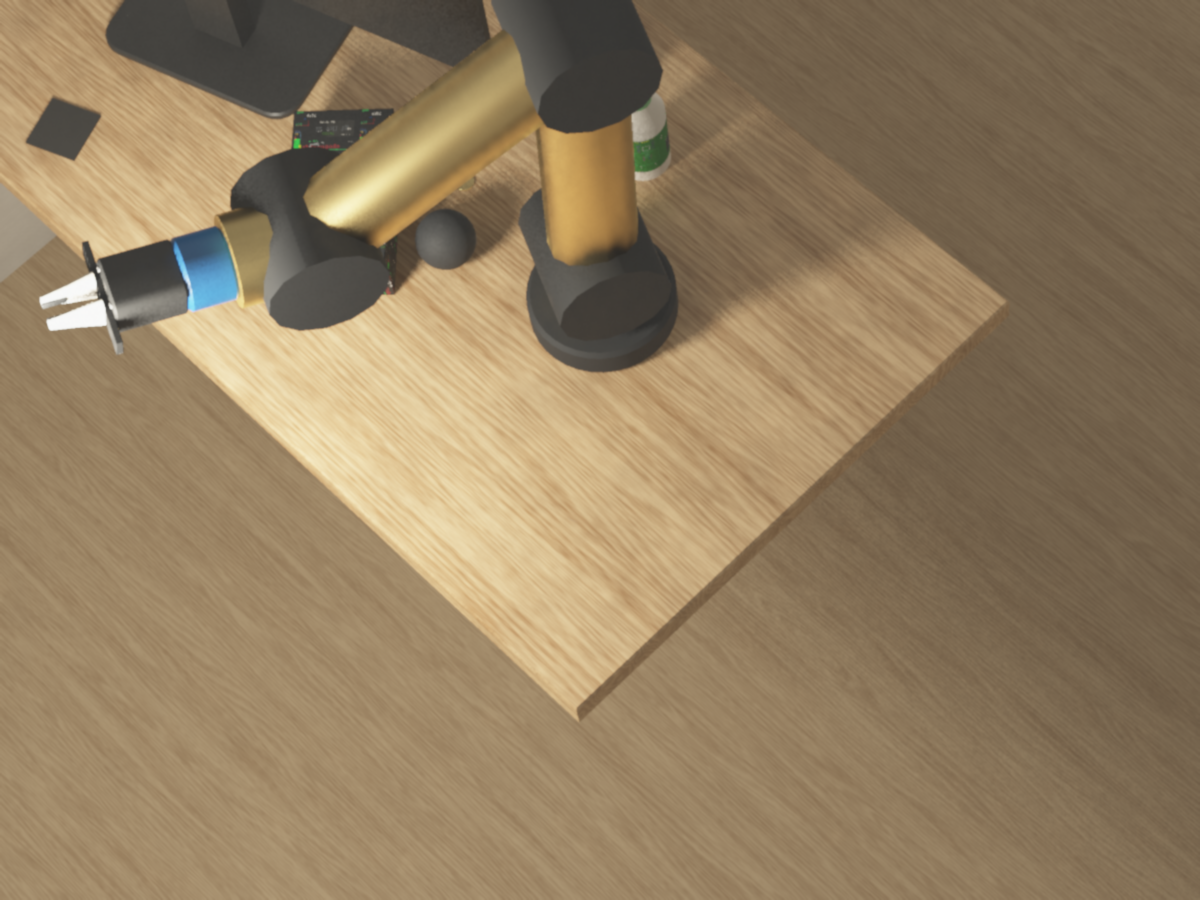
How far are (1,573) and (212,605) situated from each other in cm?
25.9

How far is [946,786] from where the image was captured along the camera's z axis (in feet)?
11.244

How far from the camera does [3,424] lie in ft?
12.247

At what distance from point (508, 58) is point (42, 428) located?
4.704 ft

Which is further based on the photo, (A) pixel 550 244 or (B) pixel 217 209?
(B) pixel 217 209

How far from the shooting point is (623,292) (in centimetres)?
272.8

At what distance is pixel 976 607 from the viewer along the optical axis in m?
3.518

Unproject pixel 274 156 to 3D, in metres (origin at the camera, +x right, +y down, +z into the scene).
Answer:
(-0.270, -0.243, 2.573)

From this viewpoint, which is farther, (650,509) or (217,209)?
(217,209)

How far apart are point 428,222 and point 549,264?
6.63 inches

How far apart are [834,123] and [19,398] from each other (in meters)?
1.047

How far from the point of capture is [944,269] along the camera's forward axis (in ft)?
9.333

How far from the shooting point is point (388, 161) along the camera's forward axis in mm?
2509

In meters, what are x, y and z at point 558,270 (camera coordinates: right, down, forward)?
(-0.036, -0.158, 2.726)

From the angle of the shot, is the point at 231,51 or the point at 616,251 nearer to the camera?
the point at 616,251

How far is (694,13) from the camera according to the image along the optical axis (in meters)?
3.907

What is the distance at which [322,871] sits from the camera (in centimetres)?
344.7
